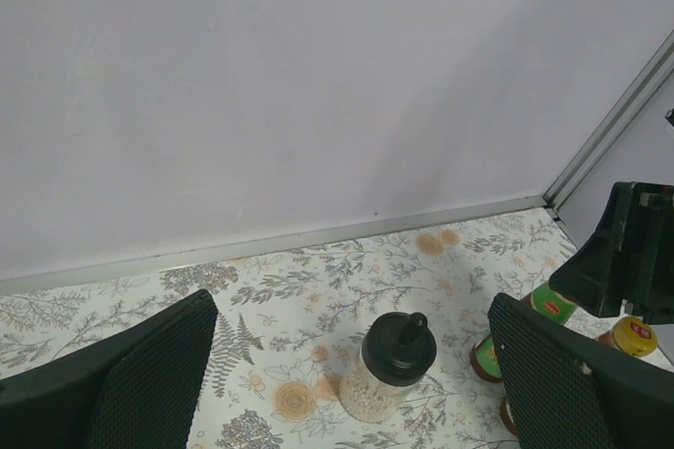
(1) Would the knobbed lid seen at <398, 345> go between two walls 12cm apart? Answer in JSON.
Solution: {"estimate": true}
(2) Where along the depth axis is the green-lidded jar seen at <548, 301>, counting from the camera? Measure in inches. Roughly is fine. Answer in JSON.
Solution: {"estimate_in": 17}
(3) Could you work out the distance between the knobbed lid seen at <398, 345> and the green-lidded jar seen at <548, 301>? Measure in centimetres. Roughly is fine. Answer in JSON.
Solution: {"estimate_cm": 15}
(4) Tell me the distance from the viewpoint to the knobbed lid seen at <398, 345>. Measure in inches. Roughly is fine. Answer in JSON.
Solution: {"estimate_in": 16}
